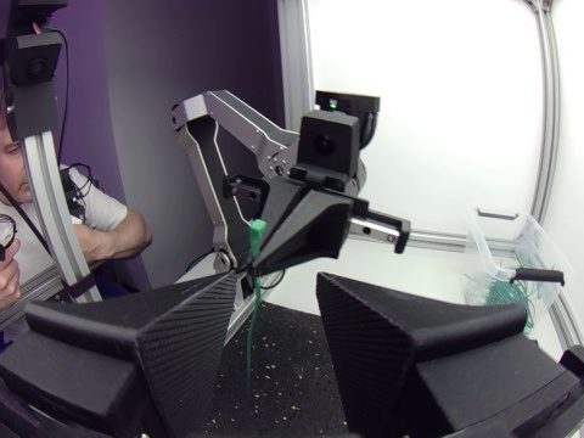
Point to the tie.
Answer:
(257,229)

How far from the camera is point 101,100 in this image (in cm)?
109.7

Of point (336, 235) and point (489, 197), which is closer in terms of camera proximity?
point (336, 235)

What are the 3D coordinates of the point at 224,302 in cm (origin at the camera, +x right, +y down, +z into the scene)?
(-2.8, 3.5, 11.0)

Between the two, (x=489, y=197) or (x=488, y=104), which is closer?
(x=488, y=104)

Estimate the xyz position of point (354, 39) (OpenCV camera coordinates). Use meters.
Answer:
(0.174, -0.477, 0.615)

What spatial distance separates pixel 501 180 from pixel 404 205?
0.31m

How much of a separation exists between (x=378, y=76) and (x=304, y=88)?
8.09 inches

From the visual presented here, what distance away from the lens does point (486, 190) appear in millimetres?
633

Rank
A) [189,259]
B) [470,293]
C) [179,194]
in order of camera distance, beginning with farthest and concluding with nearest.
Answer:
[189,259] > [179,194] > [470,293]

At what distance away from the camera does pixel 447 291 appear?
1.807 feet

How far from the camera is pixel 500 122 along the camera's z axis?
21.49 inches

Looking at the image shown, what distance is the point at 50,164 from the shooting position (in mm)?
172

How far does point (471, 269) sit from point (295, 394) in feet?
1.47

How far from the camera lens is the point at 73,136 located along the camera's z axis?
1.26 meters

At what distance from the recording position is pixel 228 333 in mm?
453

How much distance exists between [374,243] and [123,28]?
5.197 ft

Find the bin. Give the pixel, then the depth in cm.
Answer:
(505,237), 64.9 cm

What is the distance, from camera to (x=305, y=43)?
2.087 feet
